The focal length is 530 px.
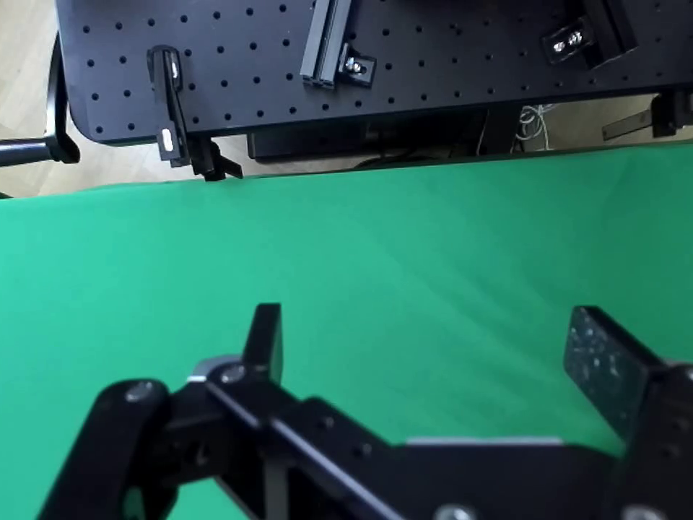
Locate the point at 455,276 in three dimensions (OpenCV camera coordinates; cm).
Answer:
(10.2, 1.5, 50.3)

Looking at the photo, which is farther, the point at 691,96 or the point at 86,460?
the point at 691,96

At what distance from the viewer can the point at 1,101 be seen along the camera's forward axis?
51.15 inches

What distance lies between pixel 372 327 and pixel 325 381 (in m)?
0.070

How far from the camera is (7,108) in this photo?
4.267 feet

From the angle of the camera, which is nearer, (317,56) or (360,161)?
(317,56)

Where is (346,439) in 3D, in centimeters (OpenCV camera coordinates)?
(0.0, 3.0, 8.8)

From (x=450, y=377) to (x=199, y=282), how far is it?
0.259 metres

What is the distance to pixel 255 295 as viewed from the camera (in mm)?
508

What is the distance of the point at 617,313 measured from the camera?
507 mm

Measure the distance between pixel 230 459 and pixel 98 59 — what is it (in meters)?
0.479

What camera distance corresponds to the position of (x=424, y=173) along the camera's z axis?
0.498m

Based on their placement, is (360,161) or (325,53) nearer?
(325,53)

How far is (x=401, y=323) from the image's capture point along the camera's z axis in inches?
19.97

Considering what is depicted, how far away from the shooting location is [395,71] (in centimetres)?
48.5

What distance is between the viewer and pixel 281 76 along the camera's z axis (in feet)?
1.594

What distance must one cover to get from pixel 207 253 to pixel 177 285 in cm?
4.4

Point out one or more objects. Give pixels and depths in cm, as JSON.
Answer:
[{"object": "green-covered table", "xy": [101, 288], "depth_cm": 51.0}]
